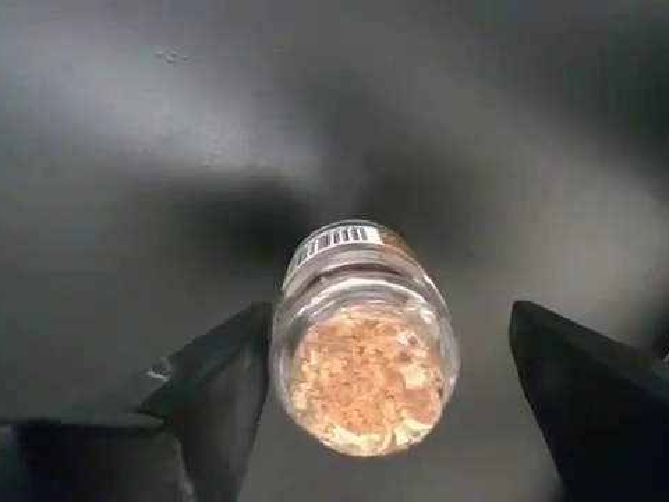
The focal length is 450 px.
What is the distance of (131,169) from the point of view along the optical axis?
131 mm

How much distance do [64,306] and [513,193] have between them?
140mm

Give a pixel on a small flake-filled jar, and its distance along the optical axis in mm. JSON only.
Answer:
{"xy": [363, 359], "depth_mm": 82}

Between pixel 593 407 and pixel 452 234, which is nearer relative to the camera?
pixel 593 407

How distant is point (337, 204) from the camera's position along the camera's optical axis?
0.436 feet

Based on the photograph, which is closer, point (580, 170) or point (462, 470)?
point (580, 170)

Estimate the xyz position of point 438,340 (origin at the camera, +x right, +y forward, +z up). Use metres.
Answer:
(0.020, 0.084, -0.017)

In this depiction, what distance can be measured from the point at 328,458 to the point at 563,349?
10.3 centimetres

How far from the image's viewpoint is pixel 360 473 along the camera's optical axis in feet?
0.521

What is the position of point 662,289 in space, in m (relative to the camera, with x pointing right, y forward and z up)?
(0.106, 0.139, -0.012)

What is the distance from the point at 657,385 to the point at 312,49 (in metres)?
0.108

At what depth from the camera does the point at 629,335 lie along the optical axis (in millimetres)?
143

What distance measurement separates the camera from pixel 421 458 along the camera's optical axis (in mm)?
157

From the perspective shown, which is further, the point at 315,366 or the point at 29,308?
the point at 29,308

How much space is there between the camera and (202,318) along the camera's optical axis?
14.3cm

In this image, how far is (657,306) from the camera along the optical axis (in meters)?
0.140

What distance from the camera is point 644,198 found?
5.16 inches

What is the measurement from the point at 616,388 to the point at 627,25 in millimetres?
105
